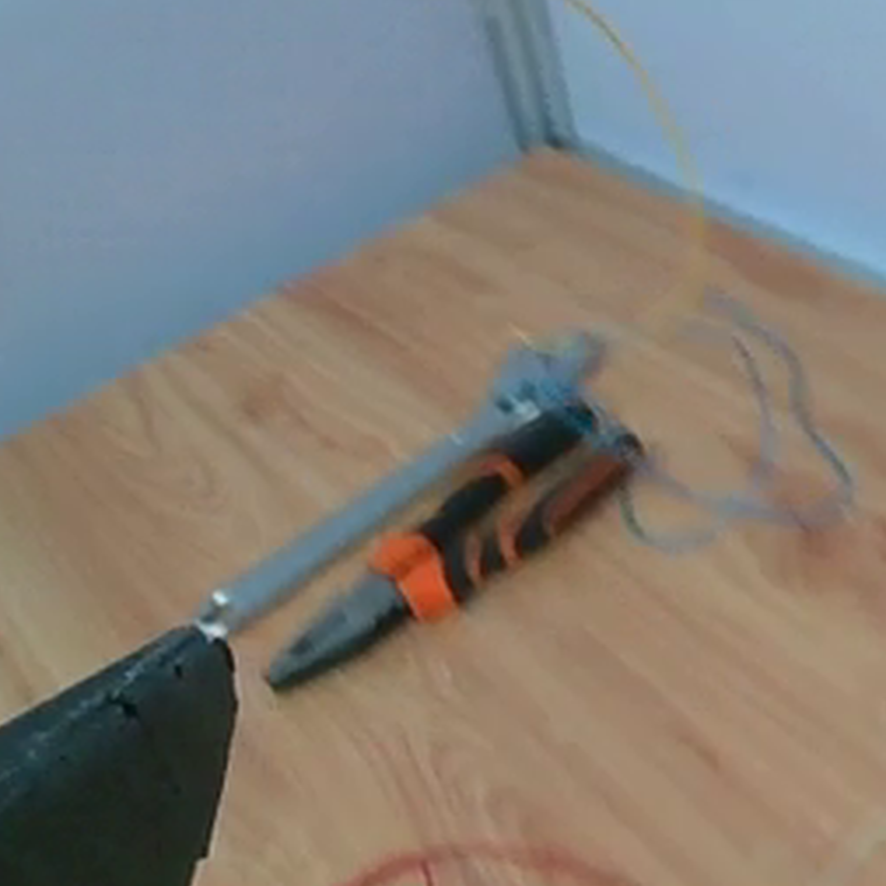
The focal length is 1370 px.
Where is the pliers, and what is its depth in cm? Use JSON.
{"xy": [428, 569], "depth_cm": 59.3}
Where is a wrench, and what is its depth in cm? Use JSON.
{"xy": [537, 376], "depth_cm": 69.8}
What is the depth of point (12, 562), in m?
0.70
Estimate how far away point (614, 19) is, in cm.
84.6
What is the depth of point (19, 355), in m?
0.82
